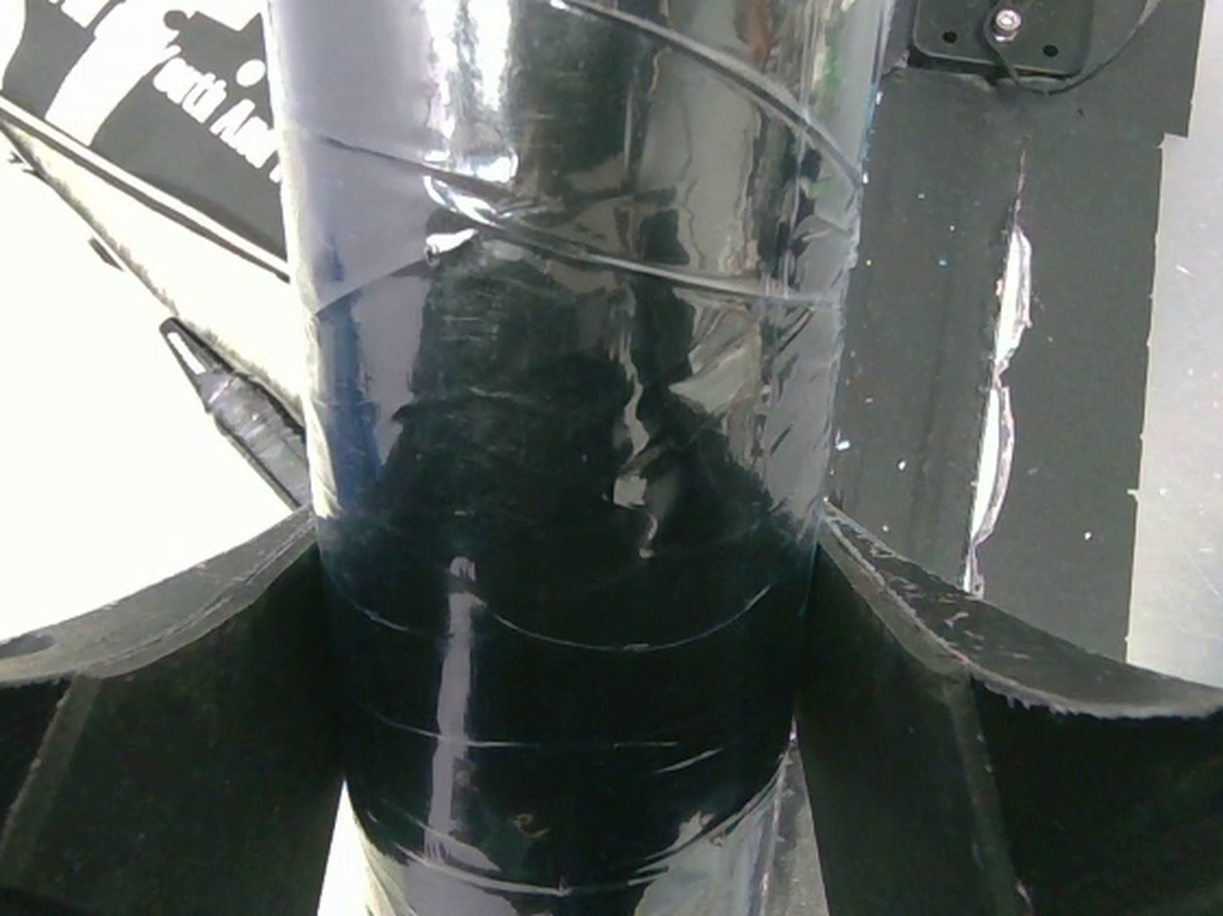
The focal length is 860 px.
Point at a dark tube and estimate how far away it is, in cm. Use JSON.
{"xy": [571, 98], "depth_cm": 7.0}
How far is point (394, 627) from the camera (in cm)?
9.1
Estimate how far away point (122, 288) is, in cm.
36.9
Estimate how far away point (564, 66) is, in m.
0.069
